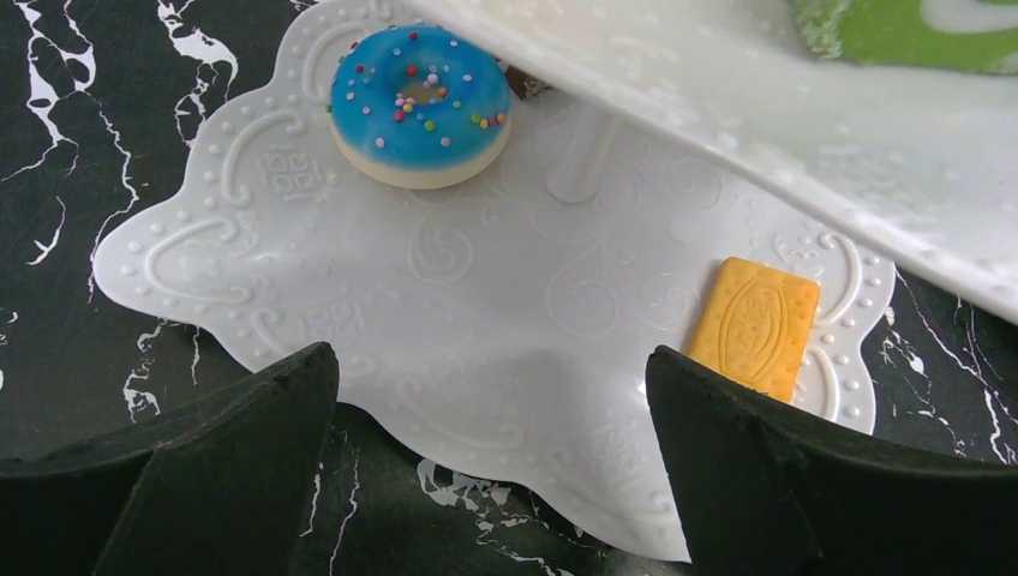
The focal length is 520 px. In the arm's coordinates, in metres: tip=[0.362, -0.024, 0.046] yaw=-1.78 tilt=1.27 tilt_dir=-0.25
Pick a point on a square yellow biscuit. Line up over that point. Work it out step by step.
Square yellow biscuit: pixel (750, 335)
Where the gripper would land: (483, 377)
Error right in the image ≈ 0.093 m
Error up in the image ≈ 0.015 m
Image right, in the arm's axes = (cos(yaw), sin(yaw)) = (cos(-1.78), sin(-1.78)) = (-0.208, -0.978)
Image up, in the arm's axes = (-sin(yaw), cos(yaw)) = (0.978, -0.208)
Move = error right × image right + error up × image up = 0.093 × (-0.208, -0.978) + 0.015 × (0.978, -0.208) = (-0.005, -0.094) m
New position = tip + move = (0.362, -0.024) + (-0.005, -0.094) = (0.357, -0.118) m
Distance to move = √((-0.005)² + (-0.094)²) = 0.094 m
Lined up before the move (within 0.02 m)? 0.094 ≥ 0.02, so no
